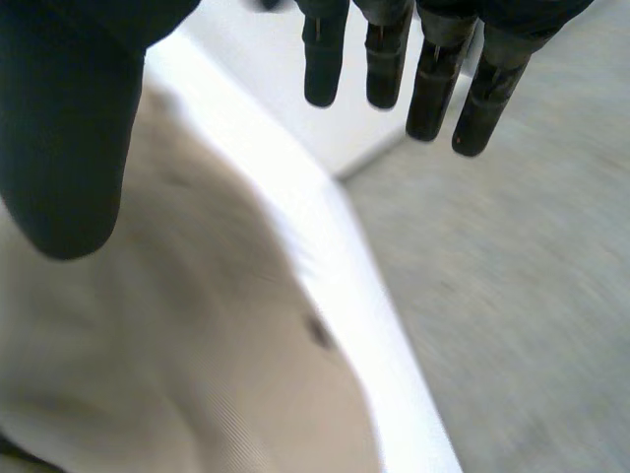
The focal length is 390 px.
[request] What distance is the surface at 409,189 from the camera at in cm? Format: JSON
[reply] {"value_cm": 78.6}
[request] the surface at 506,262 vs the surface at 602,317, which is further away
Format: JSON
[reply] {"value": "surface at 506,262"}
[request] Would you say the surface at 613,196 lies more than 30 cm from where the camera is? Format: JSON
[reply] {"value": true}
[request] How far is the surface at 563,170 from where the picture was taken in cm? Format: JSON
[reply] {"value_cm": 61.7}
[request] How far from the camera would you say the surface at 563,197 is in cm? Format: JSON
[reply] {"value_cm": 59.9}
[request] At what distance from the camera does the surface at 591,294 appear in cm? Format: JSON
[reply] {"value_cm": 52.2}
